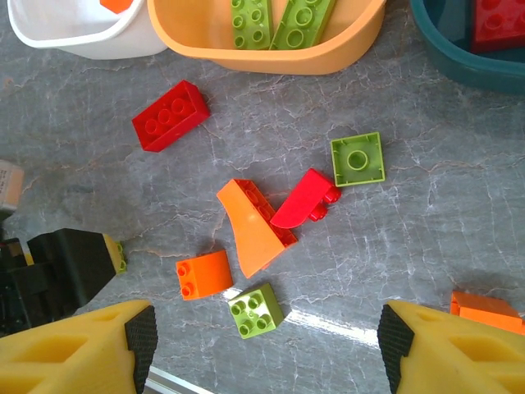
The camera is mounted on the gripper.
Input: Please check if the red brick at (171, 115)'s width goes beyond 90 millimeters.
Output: no
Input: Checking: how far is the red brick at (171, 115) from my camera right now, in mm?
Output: 268 millimeters
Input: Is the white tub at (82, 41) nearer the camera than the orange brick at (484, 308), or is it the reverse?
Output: the orange brick
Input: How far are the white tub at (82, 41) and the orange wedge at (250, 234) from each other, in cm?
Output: 19.8 centimeters
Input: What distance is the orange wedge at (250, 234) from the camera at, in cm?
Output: 23.0 centimeters
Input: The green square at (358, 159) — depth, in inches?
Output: 8.4 inches
